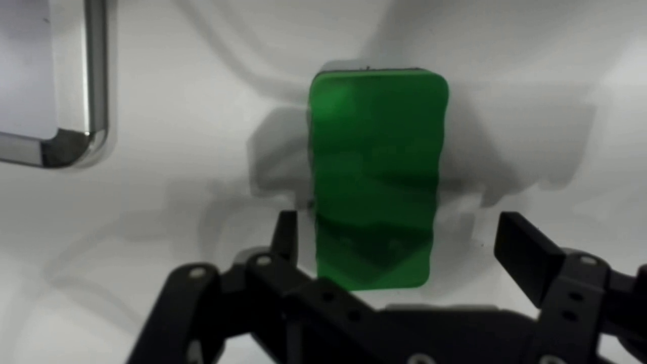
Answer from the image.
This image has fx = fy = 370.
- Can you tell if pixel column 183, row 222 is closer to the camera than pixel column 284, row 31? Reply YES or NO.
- NO
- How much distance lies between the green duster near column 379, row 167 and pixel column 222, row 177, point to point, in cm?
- 7.2 cm
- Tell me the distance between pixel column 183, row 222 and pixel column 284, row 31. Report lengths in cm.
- 10.1 cm
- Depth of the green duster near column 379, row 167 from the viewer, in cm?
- 15.7 cm
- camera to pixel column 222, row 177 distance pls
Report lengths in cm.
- 17.2 cm
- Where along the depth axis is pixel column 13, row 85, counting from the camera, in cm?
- 15.0 cm
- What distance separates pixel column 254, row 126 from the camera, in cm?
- 16.3 cm
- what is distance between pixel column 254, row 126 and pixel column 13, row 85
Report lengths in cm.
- 9.7 cm
